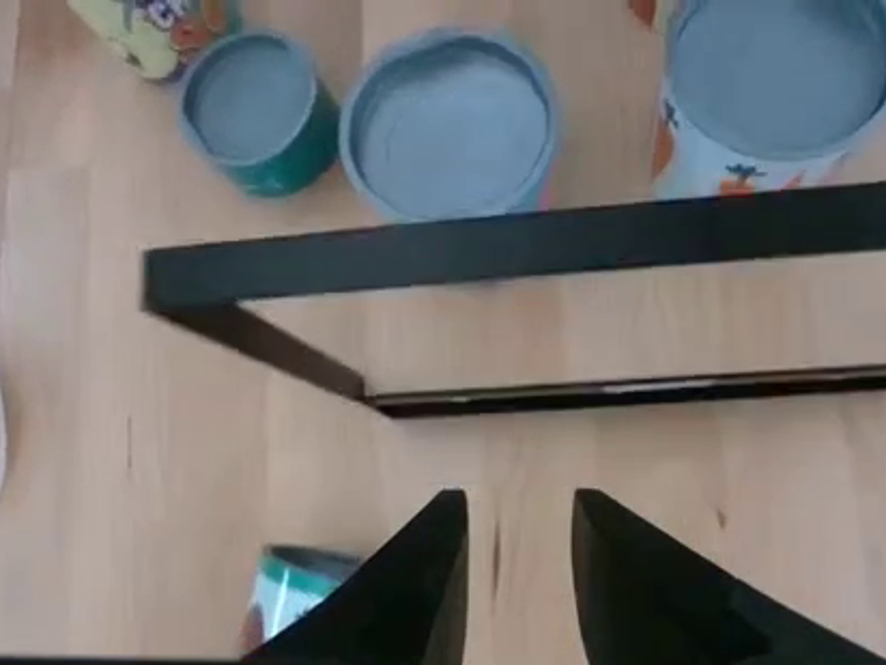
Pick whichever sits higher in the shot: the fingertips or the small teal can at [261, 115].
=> In the shot, the small teal can at [261, 115] appears higher than the fingertips.
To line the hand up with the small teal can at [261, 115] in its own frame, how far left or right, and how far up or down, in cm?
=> It's 9.4 centimeters left and 6.6 centimeters up.
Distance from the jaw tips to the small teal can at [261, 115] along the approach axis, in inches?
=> Roughly 9.0 inches.
